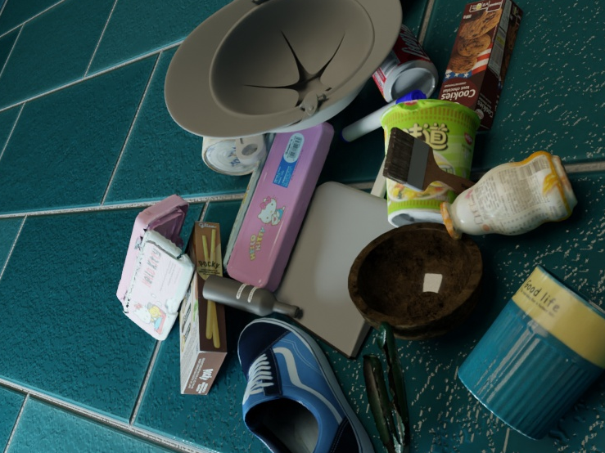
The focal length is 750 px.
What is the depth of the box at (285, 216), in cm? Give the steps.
Edges: (303, 129), (246, 284)
Real span ≈ 20.1 cm
Span in pixels = √((303 - 246)² + (284 - 129)²) = 165 px
Distance = focal length · real span / span in pixels = 750 · 20.1 / 165 = 91.4 cm
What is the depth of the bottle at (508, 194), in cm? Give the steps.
Edges: (443, 223), (569, 179)
Real span ≈ 11.5 cm
Span in pixels = √((569 - 443)² + (223 - 179)²) = 133 px
Distance = focal length · real span / span in pixels = 750 · 11.5 / 133 = 64.8 cm
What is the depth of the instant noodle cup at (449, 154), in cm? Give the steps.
Edges: (430, 98), (430, 222)
Real span ≈ 12.1 cm
Span in pixels = 222 - 98 = 124 px
Distance = focal length · real span / span in pixels = 750 · 12.1 / 124 = 73.2 cm
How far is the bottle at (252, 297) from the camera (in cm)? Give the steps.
Edges: (203, 284), (302, 314)
Real span ≈ 11.6 cm
Span in pixels = √((302 - 203)² + (314 - 284)²) = 103 px
Distance = focal length · real span / span in pixels = 750 · 11.6 / 103 = 84.5 cm
